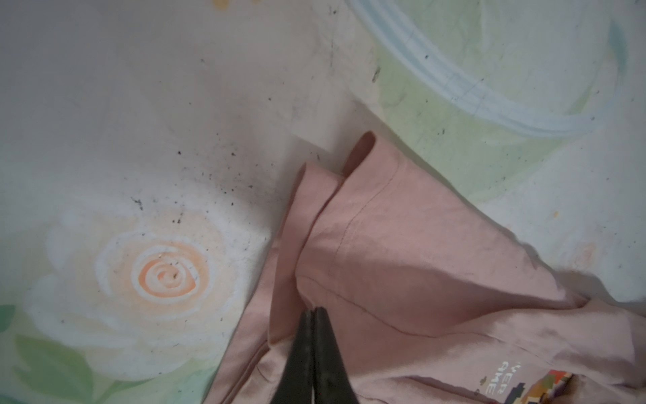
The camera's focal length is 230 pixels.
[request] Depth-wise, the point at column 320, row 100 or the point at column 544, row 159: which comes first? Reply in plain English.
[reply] Weighing the point at column 320, row 100 against the point at column 544, row 159 for camera distance, the nearer is the point at column 320, row 100.
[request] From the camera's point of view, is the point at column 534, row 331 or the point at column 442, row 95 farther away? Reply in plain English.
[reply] Checking the point at column 442, row 95 against the point at column 534, row 331, the farther from the camera turns out to be the point at column 534, row 331.
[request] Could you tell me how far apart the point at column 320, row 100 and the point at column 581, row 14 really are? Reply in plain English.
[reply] The estimated distance from the point at column 581, row 14 to the point at column 320, row 100 is 19.9 cm.
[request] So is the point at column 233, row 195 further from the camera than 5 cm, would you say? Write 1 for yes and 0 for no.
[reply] 1
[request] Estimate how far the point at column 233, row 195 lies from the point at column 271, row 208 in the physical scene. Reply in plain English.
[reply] The estimated distance from the point at column 233, row 195 to the point at column 271, row 208 is 2.1 cm.
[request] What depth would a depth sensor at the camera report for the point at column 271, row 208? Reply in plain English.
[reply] In camera coordinates, the point at column 271, row 208 has a depth of 12.6 cm.
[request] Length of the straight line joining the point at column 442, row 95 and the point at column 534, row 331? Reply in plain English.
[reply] The point at column 442, row 95 and the point at column 534, row 331 are 25.1 cm apart.
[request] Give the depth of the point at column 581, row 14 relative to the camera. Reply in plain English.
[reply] Looking through the camera, the point at column 581, row 14 is about 15.7 cm away.
